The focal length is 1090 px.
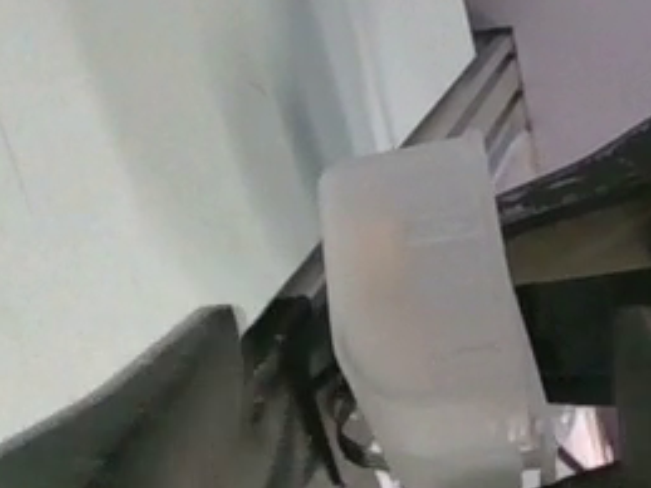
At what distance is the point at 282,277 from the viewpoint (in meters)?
0.47

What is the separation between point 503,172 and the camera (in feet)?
2.43

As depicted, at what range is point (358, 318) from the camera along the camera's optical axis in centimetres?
15.7

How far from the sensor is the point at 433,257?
157 millimetres

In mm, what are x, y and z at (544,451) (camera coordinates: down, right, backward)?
(31, 33, -160)

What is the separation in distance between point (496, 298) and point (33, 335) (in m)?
0.21

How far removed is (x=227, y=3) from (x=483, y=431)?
31.6 cm

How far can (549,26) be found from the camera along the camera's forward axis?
30.32 inches

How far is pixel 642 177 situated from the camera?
17.9cm

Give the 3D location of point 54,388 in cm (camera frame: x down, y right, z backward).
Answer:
(4.3, -8.0, -33.8)

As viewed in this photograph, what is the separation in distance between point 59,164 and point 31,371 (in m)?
0.06

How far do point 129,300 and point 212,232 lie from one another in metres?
0.06

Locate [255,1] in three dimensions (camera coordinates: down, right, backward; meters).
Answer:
(-0.103, -0.028, -0.459)

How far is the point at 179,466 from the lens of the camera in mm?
111

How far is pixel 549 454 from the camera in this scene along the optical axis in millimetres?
161

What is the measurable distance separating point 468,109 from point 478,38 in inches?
4.17

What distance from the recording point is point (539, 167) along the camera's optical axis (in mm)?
830
